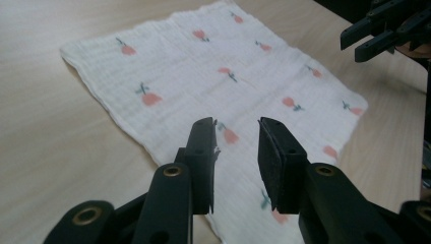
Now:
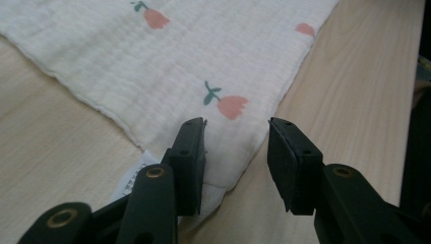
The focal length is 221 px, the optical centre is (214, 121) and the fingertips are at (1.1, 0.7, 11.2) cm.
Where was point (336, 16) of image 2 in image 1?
[355, 136]
